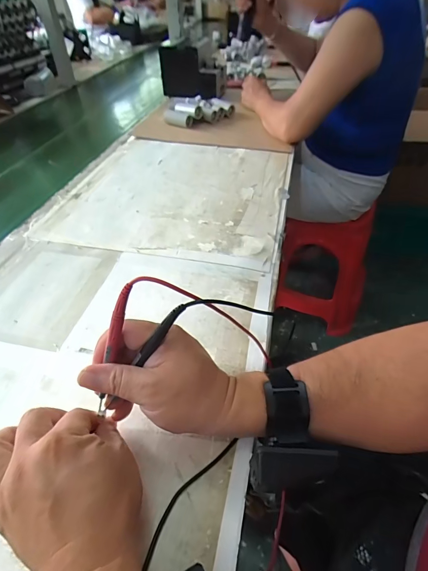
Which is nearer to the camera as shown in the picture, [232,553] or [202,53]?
[232,553]

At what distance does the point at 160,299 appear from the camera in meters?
0.474

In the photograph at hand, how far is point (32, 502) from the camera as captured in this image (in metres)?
0.224

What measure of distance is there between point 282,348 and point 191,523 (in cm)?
109.6

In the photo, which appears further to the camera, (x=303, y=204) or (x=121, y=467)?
(x=303, y=204)

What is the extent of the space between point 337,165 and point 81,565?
104.3cm

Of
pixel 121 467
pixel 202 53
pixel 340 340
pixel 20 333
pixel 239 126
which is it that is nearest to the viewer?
pixel 121 467

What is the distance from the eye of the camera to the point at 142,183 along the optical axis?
72.0 centimetres

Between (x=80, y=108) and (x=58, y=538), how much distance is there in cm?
152.1

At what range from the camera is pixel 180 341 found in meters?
0.292

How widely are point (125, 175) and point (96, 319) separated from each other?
0.400 meters

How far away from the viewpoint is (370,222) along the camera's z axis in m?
1.074

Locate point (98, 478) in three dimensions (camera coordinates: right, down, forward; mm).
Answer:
(-79, 132, 234)

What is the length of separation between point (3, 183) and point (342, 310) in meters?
1.134

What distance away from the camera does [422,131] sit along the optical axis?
1.188 metres

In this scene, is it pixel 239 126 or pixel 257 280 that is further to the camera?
pixel 239 126

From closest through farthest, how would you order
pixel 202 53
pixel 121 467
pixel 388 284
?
pixel 121 467, pixel 202 53, pixel 388 284

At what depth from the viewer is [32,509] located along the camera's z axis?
223mm

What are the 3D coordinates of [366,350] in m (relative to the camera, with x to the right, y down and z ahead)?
(0.135, 0.058, 0.305)

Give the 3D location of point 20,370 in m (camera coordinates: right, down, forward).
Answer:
(-0.219, 0.096, 0.389)

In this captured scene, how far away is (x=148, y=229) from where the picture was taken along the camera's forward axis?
58.5 centimetres

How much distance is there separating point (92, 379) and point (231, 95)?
117.8cm

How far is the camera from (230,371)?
0.387 m
